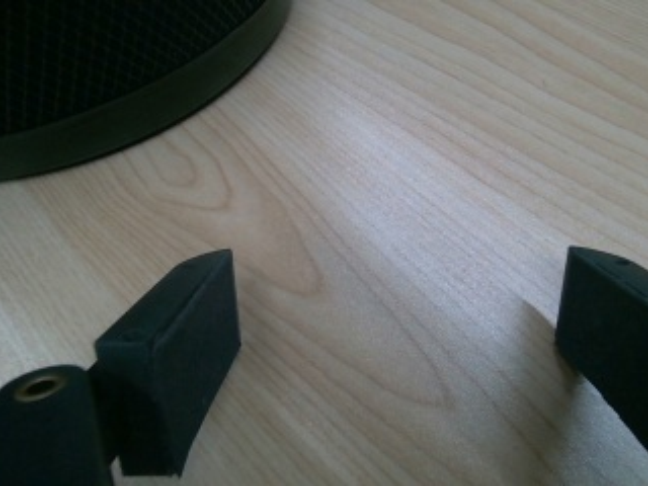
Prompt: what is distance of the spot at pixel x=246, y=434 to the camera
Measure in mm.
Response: 96 millimetres.

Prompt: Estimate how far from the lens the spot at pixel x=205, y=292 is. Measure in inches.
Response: 3 inches.

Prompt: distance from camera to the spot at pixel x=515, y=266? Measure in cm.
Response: 11 centimetres.

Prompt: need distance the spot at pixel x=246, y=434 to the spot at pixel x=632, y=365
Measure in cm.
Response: 8 centimetres.

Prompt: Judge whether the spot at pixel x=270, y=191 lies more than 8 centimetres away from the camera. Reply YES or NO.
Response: YES.

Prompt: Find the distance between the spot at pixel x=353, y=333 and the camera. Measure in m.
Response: 0.11 metres.

